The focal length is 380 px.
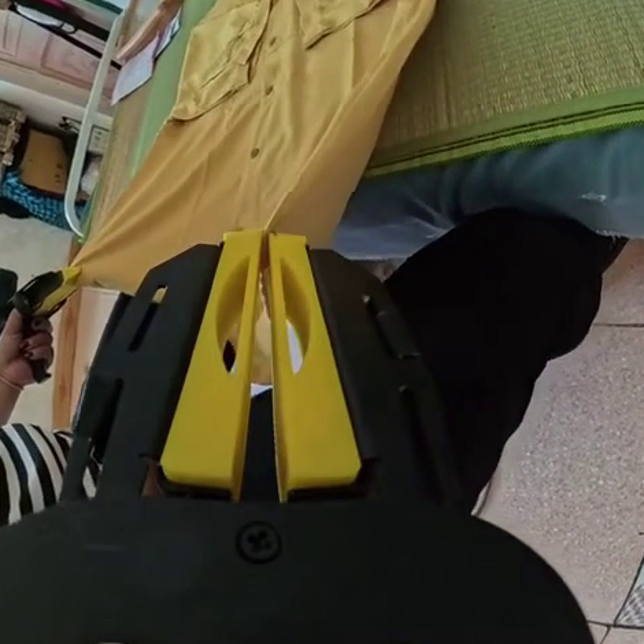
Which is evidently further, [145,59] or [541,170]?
[145,59]

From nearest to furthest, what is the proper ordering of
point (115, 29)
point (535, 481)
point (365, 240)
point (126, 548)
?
point (126, 548) < point (365, 240) < point (535, 481) < point (115, 29)

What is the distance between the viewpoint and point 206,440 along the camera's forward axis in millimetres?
66

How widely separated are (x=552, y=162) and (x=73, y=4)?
69.38 inches

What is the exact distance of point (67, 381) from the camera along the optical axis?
9.474ft

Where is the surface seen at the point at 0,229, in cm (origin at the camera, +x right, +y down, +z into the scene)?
(-259.1, -64.4, 234.9)

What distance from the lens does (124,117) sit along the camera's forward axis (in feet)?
3.211

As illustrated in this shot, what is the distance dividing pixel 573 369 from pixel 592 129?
0.634 m

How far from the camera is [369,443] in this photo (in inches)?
2.76

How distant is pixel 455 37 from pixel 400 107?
3.68 inches

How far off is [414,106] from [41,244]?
11.107ft

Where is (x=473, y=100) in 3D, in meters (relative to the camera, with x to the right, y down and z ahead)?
(0.143, -0.189, 0.297)

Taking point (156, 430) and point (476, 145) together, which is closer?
point (156, 430)

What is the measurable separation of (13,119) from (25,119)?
0.143m

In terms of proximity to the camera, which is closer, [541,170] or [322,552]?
[322,552]

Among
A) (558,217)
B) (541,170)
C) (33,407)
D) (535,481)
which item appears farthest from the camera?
(33,407)

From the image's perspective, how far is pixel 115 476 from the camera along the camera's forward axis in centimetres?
5.8

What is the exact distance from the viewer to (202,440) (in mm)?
66

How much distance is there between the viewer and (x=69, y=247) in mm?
2776

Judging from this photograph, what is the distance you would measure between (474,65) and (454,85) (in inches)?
1.13

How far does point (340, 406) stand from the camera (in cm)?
7.5

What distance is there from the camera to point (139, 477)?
0.058 meters

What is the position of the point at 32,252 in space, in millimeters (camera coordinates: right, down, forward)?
(-2419, -491, 2600)
